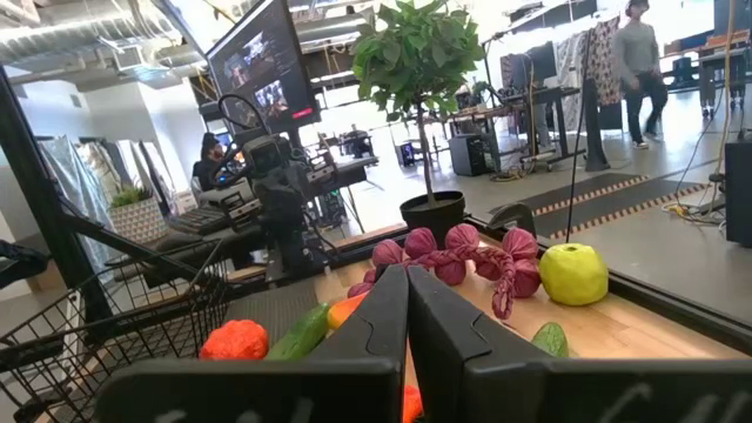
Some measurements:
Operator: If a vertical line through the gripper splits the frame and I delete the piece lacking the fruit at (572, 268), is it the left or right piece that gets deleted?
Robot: left
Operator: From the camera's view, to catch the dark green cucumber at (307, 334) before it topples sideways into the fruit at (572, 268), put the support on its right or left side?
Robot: right
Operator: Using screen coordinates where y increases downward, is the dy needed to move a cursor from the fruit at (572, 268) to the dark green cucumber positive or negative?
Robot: positive
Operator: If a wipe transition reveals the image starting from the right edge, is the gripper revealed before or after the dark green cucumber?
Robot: before
